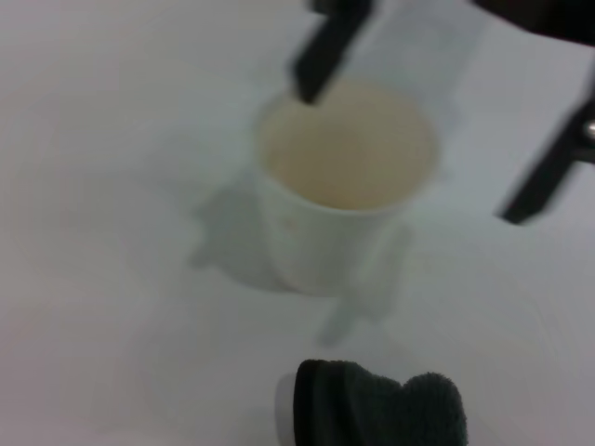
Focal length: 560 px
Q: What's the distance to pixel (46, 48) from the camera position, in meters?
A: 0.350 meters
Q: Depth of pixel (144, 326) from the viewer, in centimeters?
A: 25.5 centimeters
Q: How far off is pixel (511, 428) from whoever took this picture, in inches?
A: 9.5 inches
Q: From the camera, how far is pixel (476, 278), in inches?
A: 11.0 inches
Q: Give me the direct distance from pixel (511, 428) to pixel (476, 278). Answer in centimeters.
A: 7.1 centimeters
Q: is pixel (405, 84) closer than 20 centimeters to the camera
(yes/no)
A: no
